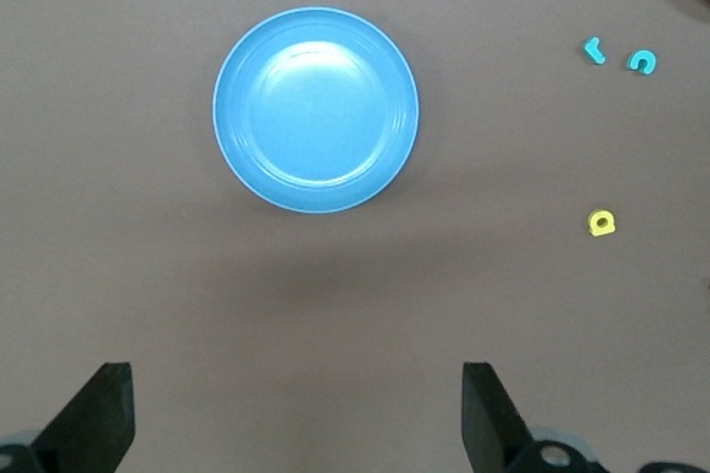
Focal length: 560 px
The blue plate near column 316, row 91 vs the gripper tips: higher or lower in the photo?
Higher.
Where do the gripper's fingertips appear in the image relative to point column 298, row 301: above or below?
Below.
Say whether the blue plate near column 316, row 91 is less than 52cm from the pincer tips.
Yes.
